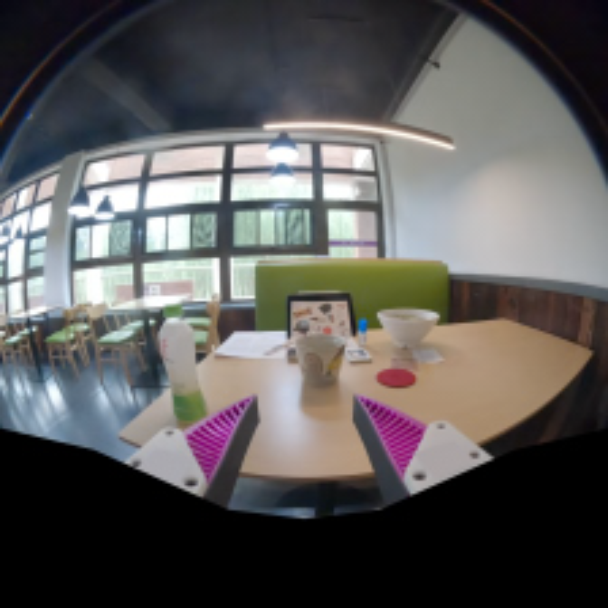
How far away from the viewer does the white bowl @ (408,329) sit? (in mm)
617 millimeters.
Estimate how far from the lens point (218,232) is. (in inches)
121.8 inches.
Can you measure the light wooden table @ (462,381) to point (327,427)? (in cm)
31.2 centimeters.
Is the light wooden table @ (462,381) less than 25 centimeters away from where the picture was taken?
Nope.
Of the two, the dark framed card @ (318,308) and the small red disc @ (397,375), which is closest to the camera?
The small red disc.
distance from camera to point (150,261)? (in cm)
286.2 centimeters.
